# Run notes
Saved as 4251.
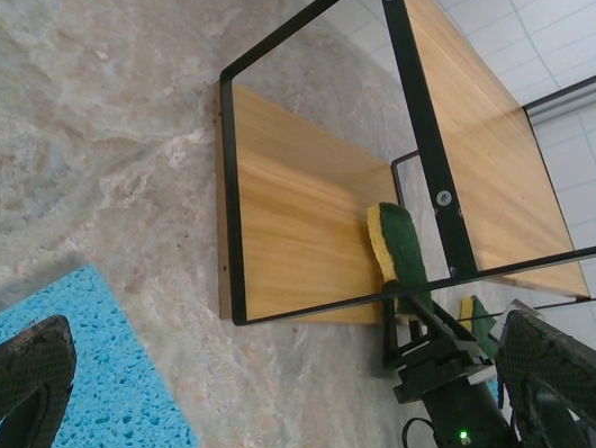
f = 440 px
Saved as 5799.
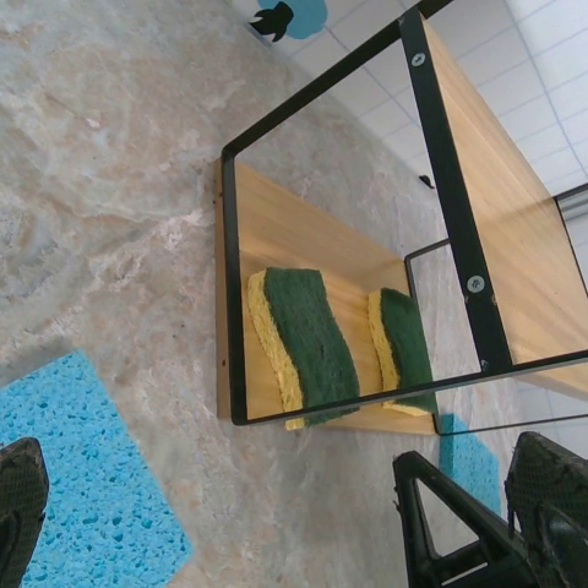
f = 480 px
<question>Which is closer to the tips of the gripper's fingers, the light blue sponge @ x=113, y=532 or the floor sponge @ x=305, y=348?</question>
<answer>The light blue sponge.</answer>
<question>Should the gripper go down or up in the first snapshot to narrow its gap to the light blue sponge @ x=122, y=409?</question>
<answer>Down.</answer>
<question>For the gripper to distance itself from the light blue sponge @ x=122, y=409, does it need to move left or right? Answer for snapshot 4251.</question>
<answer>Right.</answer>
